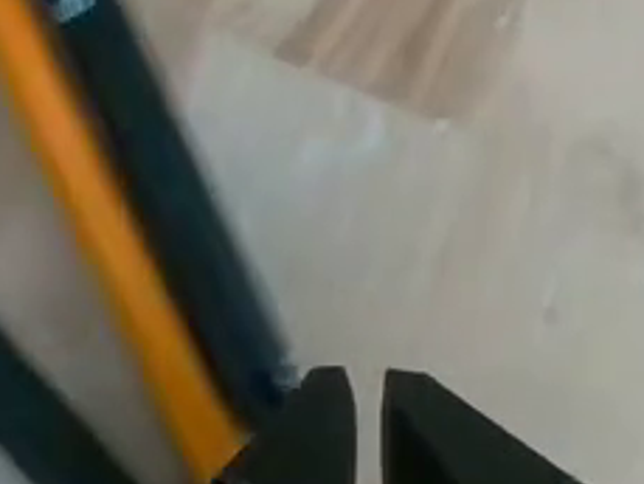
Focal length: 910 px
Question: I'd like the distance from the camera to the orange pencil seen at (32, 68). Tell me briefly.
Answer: 11.0 cm.

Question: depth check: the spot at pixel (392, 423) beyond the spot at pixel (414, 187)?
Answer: No

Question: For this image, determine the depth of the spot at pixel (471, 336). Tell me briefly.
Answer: About 12.8 cm from the camera.

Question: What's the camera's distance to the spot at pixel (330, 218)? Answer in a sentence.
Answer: I'd estimate 12.7 cm.

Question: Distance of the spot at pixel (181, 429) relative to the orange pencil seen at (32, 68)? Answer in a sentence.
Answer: The distance is about 4.7 cm.

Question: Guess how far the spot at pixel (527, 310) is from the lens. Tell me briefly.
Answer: About 13.1 cm from the camera.

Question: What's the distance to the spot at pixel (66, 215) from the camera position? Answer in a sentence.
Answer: It's 11.1 cm away.

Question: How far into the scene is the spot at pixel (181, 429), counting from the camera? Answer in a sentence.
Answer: The camera is 10.8 cm from the spot at pixel (181, 429).

